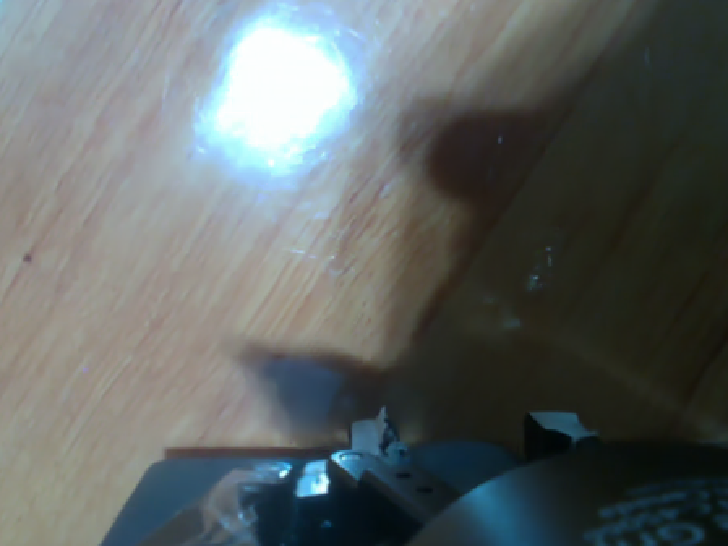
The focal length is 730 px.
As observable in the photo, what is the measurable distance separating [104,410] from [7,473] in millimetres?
42

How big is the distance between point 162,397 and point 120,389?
14mm

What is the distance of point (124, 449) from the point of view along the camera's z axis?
0.813 ft

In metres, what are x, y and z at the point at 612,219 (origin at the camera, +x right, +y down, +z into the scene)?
(0.078, -0.017, 0.234)

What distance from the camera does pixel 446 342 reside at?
0.793 ft

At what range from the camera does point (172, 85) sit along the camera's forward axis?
0.729 ft

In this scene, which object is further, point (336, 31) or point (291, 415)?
point (291, 415)

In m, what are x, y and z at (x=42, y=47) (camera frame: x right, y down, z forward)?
(-0.097, -0.068, 0.220)

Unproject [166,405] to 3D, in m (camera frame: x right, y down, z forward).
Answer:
(-0.067, 0.045, 0.245)

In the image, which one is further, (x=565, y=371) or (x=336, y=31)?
(x=565, y=371)

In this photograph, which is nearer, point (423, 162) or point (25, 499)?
point (423, 162)

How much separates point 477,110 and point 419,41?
27 mm

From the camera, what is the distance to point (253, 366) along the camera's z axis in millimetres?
242

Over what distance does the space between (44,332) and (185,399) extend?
0.051 meters

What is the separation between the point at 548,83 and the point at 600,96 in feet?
0.053

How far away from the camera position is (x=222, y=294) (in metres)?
0.237

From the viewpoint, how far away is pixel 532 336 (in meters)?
0.242

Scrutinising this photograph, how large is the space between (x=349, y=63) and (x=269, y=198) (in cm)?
4.8

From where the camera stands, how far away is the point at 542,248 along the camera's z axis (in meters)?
0.235

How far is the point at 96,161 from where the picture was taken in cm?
22.7

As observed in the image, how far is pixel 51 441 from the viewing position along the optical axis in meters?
0.247
